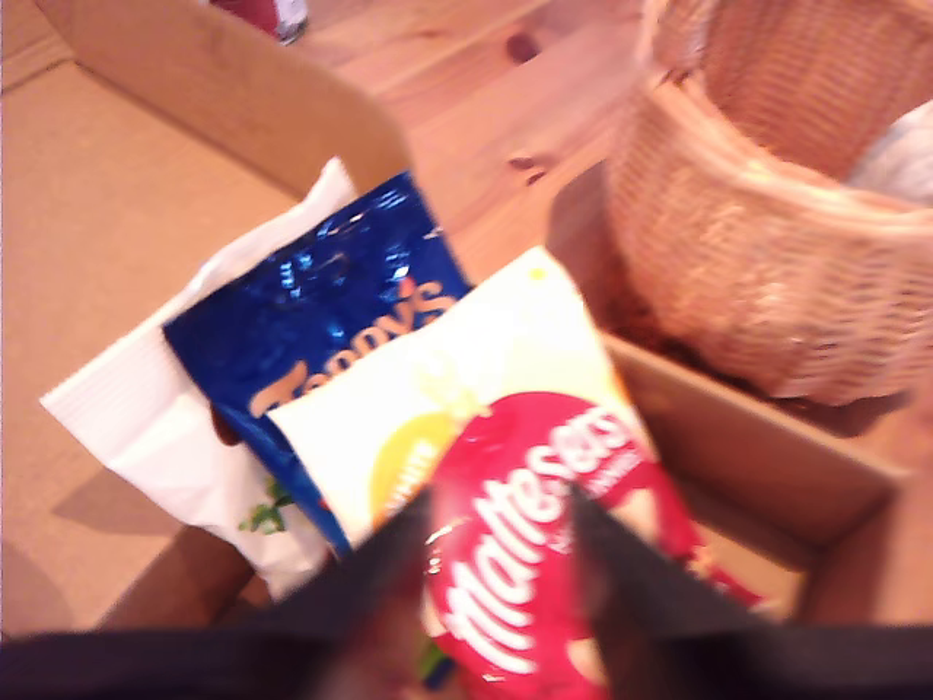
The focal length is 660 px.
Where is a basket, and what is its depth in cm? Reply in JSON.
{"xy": [792, 276], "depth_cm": 25.8}
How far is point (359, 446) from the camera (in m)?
0.21
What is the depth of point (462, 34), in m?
0.53
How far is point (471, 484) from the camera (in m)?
0.23
